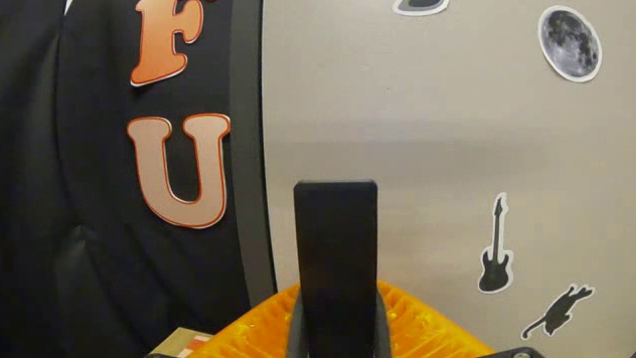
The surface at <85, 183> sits seventy-three centimetres from the camera.
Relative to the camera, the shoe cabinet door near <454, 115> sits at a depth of thirteen centimetres.
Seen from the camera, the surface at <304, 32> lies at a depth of fourteen centimetres.
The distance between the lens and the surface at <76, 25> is sixty-nine centimetres.
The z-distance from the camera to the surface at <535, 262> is fourteen centimetres.
